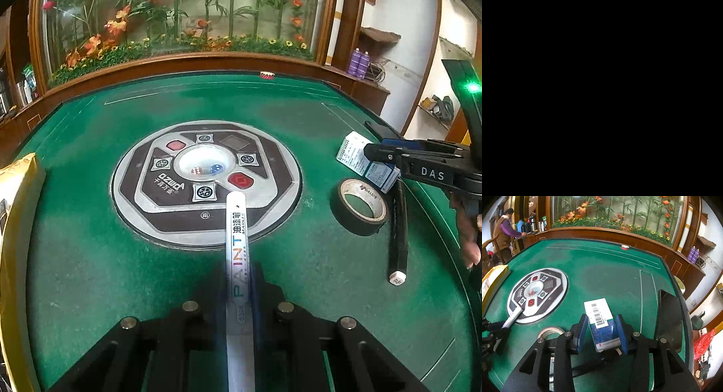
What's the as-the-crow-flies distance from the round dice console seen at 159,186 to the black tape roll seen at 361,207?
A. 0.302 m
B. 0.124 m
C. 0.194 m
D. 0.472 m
C
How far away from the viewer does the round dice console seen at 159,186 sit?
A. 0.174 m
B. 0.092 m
A
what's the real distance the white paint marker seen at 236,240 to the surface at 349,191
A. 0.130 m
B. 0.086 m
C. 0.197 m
A
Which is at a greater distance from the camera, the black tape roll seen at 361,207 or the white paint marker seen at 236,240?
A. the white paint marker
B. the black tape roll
B
